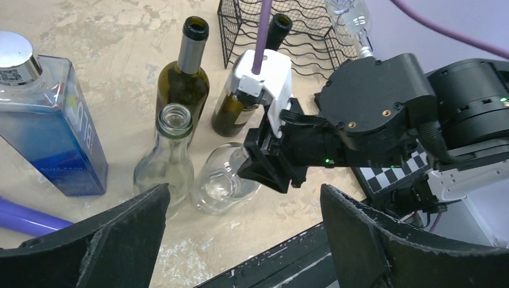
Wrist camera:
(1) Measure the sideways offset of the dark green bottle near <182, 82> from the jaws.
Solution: Left: 9.3 cm
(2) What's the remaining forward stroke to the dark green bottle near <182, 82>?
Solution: Roughly 21.4 cm
